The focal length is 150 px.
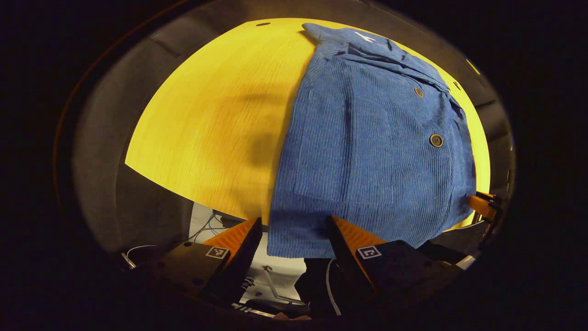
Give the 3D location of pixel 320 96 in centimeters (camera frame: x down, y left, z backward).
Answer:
(-9.9, -3.2, -15.5)

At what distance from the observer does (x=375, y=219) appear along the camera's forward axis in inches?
5.29

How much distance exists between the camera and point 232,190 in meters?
0.155

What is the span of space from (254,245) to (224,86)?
248 millimetres

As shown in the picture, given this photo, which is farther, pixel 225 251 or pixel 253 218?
pixel 253 218

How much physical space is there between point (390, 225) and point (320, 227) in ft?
0.277

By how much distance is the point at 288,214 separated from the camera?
13.9cm

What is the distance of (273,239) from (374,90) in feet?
0.816

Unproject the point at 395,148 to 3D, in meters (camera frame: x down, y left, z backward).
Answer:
(-0.029, -0.123, -0.146)

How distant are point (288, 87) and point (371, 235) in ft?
0.692

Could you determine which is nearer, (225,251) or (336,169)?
(225,251)

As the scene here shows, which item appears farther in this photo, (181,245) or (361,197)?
(361,197)

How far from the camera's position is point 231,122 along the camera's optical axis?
0.547 ft

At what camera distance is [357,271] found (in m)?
0.058

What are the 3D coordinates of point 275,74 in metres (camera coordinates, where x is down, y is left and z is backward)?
(-0.160, 0.028, -0.176)

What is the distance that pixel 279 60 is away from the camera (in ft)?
0.598

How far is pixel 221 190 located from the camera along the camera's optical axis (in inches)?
6.13

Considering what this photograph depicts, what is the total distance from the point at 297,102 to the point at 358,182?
4.78 inches

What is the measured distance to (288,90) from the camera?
17.0 centimetres

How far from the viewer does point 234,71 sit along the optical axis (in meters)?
0.183

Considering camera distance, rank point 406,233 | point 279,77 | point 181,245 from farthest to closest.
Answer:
point 279,77
point 406,233
point 181,245

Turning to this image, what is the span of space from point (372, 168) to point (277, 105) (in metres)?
0.141

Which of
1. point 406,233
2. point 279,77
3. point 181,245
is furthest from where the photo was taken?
point 279,77
